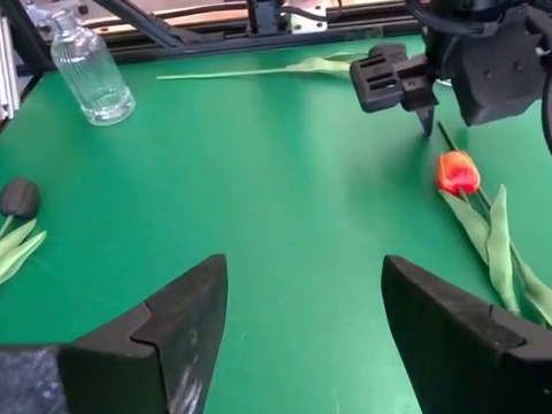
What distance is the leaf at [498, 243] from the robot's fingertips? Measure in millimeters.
252

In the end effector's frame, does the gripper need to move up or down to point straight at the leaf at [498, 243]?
down

